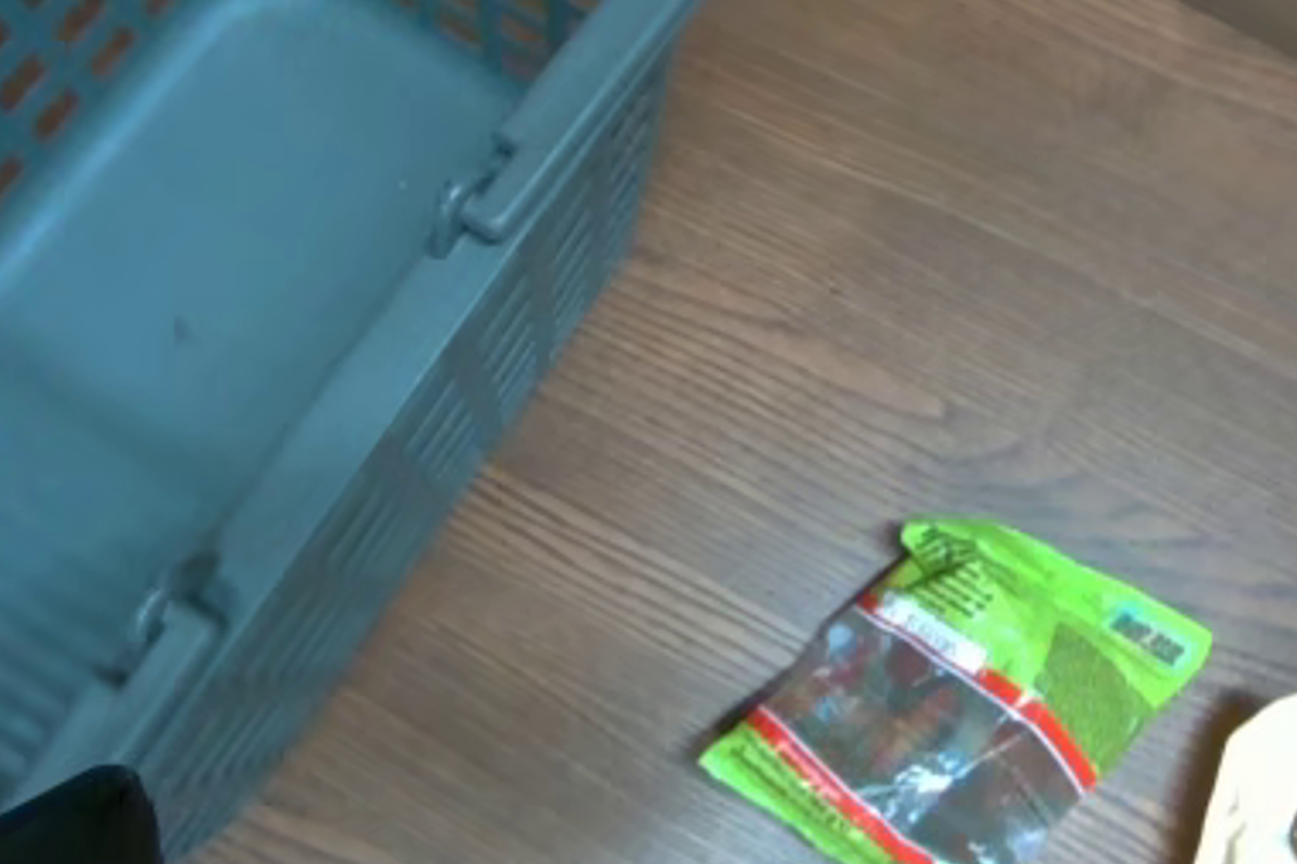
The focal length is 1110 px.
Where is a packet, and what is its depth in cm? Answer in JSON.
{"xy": [974, 691], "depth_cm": 44.3}
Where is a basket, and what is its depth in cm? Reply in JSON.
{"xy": [141, 158], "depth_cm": 50.4}
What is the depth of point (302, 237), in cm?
50.0
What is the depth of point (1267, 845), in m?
0.451
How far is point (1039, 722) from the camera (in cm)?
44.0
